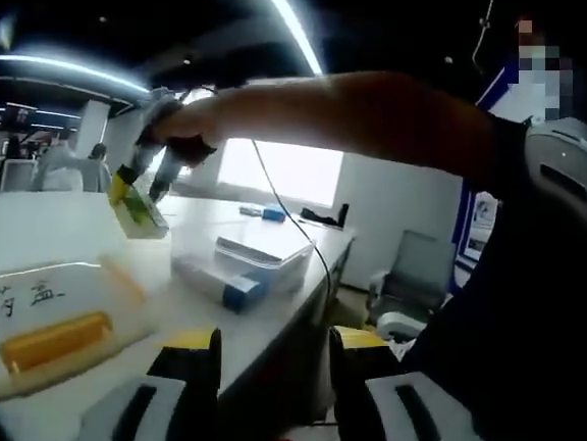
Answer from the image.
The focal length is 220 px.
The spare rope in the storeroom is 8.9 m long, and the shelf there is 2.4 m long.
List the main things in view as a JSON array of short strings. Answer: ["white table", "office chair", "plastic container with an orange handle", "blue and white box", "small green and white box", "black cable", "person's arm", "window", "ceiling lights", "gripper jaws"]
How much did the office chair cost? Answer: The photo can't show that.
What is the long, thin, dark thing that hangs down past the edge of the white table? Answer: A cable.
what depth is the green box at (141,213) at
I need it in cm. A rough figure will do. Digits only. Answer: 24
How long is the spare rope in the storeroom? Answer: The spare rope is 8.9 m long.
